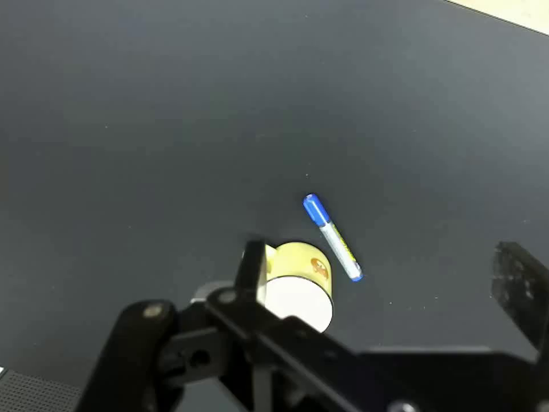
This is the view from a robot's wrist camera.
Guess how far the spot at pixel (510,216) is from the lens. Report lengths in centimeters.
about 48.1 centimeters
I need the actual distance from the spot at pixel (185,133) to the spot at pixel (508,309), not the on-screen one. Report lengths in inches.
about 16.2 inches
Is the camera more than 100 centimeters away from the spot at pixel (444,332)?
no
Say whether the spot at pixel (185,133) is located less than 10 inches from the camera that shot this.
no
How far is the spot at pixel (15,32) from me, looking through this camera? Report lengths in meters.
about 0.465 meters
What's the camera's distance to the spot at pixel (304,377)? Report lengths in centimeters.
about 8.1 centimeters
